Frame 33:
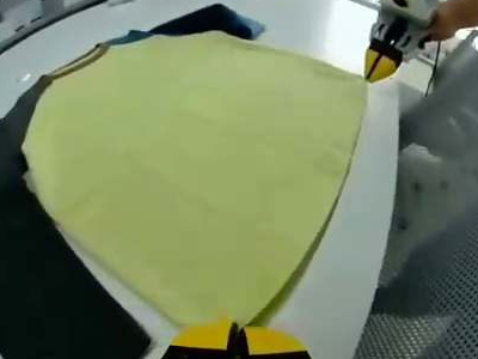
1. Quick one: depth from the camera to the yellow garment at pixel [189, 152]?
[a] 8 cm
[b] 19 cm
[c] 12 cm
[b] 19 cm
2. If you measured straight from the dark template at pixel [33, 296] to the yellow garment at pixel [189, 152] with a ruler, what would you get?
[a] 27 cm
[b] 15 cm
[b] 15 cm
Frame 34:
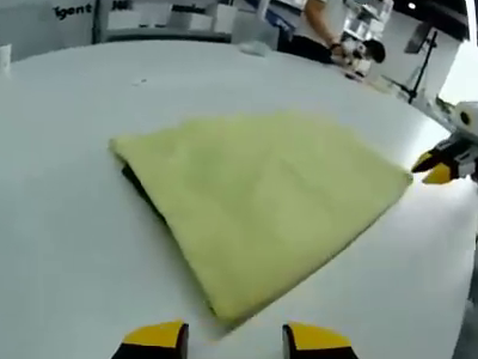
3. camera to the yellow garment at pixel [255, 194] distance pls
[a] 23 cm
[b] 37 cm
[a] 23 cm
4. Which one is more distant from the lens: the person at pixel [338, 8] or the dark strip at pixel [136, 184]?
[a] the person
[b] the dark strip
[a] the person
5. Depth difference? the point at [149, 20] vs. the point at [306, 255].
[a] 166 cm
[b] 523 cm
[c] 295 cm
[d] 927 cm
[a] 166 cm
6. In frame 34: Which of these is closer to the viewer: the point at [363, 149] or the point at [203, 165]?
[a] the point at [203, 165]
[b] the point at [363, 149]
[a] the point at [203, 165]
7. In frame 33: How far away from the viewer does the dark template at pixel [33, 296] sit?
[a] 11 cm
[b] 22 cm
[a] 11 cm
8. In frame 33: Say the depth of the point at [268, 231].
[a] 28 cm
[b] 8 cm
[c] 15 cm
[c] 15 cm
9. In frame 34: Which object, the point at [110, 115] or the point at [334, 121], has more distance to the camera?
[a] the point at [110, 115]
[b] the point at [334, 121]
[b] the point at [334, 121]
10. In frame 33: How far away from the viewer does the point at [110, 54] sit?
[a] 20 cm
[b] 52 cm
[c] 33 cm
[c] 33 cm
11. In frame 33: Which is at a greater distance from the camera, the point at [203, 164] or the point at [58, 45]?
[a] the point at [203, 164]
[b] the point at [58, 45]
[b] the point at [58, 45]
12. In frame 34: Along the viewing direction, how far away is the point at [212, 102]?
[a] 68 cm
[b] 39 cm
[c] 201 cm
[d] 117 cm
[b] 39 cm
